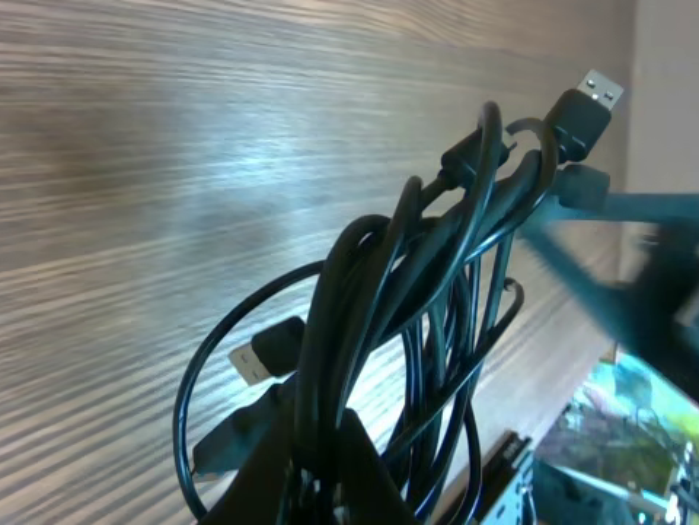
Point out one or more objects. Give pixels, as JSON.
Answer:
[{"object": "metal USB plug", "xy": [603, 89]}, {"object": "cords", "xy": [412, 292]}]

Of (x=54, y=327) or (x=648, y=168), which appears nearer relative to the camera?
(x=54, y=327)

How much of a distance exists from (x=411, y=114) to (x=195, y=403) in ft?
0.652

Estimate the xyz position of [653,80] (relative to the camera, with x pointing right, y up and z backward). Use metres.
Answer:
(0.404, 0.243, -0.654)

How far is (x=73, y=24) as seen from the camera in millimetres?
140

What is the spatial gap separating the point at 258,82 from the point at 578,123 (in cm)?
12.7

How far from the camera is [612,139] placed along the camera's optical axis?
0.620 meters

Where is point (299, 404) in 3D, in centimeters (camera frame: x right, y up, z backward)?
(-0.9, -2.5, -8.2)

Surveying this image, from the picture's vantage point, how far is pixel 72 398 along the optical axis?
15.2cm

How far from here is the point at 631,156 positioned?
0.694m

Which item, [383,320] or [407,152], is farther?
[407,152]

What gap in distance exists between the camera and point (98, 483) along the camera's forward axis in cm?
16.2

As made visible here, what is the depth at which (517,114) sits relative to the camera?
0.395 metres

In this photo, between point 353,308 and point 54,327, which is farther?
point 54,327

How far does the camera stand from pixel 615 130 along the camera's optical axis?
62.7 centimetres

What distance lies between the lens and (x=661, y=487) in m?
1.929

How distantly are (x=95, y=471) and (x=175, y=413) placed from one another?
35mm

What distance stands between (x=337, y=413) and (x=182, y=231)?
0.393ft
